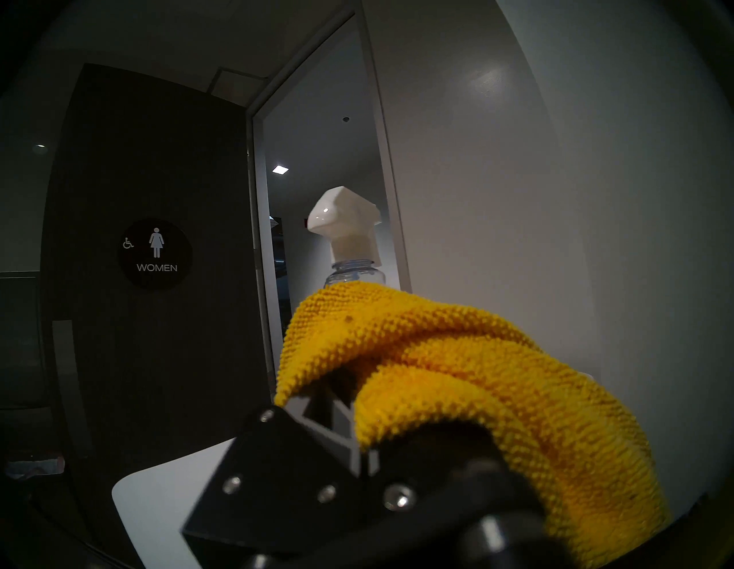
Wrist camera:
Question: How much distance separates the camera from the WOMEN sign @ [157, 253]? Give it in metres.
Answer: 1.042 meters

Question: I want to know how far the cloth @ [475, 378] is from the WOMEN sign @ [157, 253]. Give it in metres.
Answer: 1.316 meters

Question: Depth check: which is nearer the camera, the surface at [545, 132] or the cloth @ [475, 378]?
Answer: the cloth @ [475, 378]

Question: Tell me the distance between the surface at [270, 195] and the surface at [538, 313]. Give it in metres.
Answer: 3.351 meters

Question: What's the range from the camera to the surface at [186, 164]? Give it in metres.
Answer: 1.181 meters

